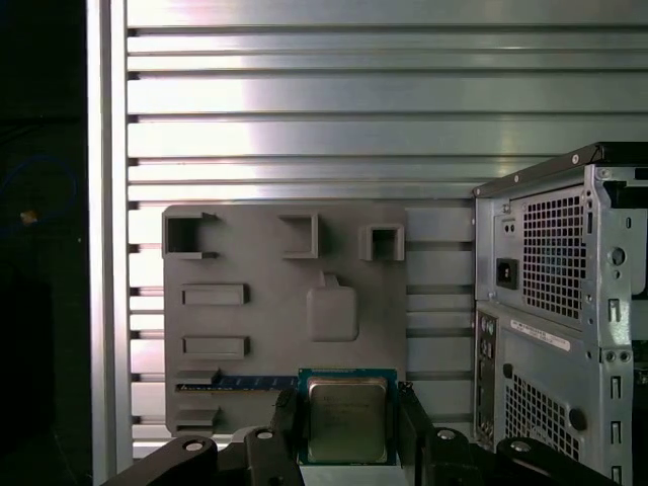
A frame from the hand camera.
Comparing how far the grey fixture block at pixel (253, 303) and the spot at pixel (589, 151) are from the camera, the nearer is the spot at pixel (589, 151).
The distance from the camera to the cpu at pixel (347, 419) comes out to 14.7 centimetres.
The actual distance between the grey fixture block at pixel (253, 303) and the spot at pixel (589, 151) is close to 27.4 centimetres.
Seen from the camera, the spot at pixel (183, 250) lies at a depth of 34.8 centimetres.
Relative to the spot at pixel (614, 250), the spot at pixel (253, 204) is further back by 17.2 centimetres.
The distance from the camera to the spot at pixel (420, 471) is 11.3 centimetres.
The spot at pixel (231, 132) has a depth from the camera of 36.8 centimetres.
